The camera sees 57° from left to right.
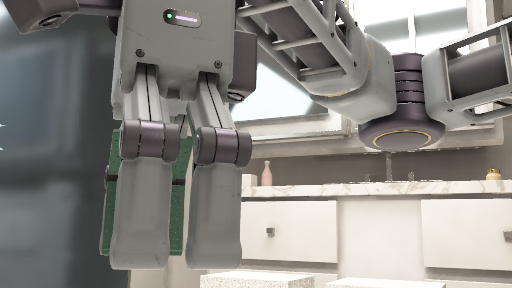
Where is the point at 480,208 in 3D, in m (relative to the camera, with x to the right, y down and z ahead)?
(1.078, 0.310, 2.284)

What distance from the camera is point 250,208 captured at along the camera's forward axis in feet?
9.204

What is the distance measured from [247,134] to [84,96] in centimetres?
294.3

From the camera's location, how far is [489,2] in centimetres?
254.9

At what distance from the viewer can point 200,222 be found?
7.53 inches

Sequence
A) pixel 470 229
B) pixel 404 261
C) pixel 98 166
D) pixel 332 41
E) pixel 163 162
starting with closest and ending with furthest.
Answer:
pixel 163 162 → pixel 332 41 → pixel 470 229 → pixel 404 261 → pixel 98 166

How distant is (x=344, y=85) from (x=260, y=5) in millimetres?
144

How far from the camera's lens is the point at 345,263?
2.561 metres

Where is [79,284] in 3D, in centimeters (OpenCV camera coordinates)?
(-104.0, 82.8, 280.2)

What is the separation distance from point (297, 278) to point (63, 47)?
2041 mm

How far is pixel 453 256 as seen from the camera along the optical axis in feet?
7.535

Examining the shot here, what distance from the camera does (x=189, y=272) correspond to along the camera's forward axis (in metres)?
3.533

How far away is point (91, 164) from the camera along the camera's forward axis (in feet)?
9.673

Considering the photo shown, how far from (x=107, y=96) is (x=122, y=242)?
10.154 ft

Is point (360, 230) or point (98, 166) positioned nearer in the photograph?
point (360, 230)

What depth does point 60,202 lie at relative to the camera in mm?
2714

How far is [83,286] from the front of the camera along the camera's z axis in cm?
282.9

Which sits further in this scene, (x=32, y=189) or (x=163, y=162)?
(x=32, y=189)

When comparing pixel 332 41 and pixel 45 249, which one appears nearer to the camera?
pixel 332 41

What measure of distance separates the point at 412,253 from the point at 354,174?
0.807 m

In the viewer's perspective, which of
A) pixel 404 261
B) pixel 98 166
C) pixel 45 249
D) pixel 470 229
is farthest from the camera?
pixel 98 166

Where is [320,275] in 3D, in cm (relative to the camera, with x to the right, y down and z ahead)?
(34.7, 70.7, 255.7)

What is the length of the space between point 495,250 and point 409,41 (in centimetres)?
112.0
